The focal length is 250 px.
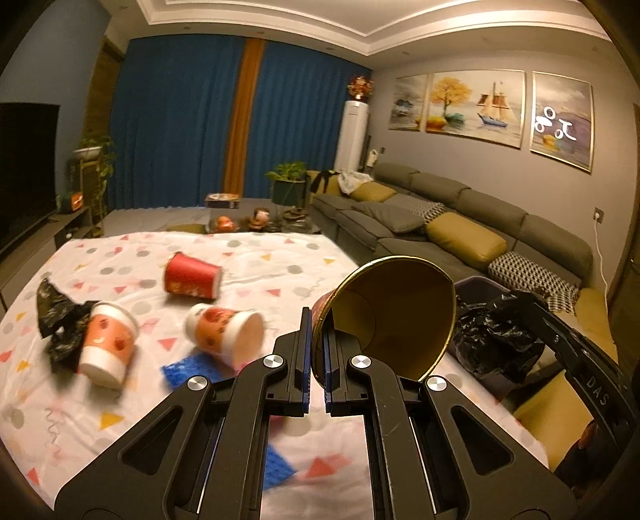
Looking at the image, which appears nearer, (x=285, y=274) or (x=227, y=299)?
(x=227, y=299)

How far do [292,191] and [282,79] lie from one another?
2.343 meters

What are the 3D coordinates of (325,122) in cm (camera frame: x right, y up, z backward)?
(10.5, 186.6, -307.6)

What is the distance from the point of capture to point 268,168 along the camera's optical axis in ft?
10.003

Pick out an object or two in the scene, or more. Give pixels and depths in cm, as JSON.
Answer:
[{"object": "red cup", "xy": [384, 316], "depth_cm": 14.1}, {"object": "patterned tablecloth", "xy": [260, 256], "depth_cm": 51.4}]

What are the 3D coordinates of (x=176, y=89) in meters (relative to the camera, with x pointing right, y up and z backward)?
(-1.735, 2.037, -2.095)

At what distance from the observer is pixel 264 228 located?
124.2 cm

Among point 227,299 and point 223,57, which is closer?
point 227,299

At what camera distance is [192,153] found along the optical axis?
8.389 feet

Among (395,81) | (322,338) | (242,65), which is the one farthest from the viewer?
(395,81)

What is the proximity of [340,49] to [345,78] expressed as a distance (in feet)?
1.653

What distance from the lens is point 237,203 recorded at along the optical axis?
1674 mm

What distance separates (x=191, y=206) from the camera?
9.269 ft

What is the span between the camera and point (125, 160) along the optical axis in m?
2.173

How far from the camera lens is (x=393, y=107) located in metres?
2.688

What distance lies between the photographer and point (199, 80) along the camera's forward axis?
217.2 cm

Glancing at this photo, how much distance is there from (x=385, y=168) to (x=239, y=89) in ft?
6.893

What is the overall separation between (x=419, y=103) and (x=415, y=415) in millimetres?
3106
